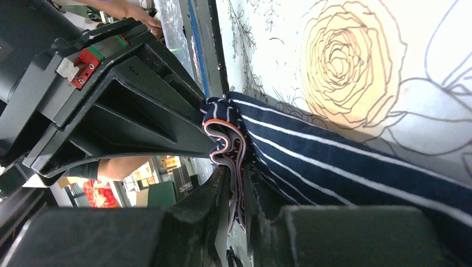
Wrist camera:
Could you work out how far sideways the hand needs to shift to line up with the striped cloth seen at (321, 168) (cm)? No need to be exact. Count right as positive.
3
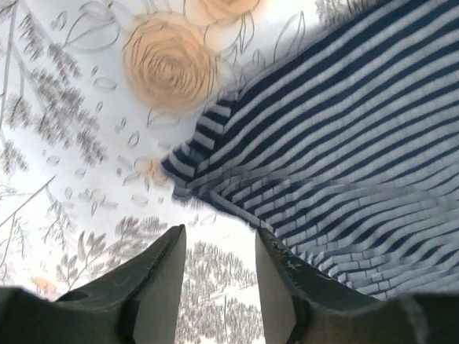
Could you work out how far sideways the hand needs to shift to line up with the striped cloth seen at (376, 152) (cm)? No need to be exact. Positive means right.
7
